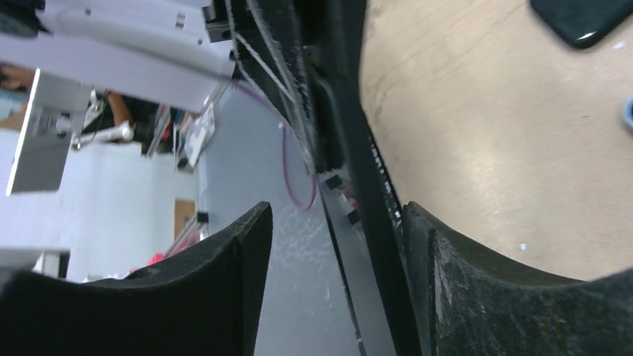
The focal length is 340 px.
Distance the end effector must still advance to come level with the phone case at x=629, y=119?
8.8 centimeters in the pointing direction.

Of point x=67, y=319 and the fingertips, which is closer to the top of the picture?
The fingertips are closer to the top edge than point x=67, y=319.

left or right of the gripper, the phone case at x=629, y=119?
From what I can see, right.

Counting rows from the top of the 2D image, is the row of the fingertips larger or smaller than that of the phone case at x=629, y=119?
The row number is larger for the fingertips.

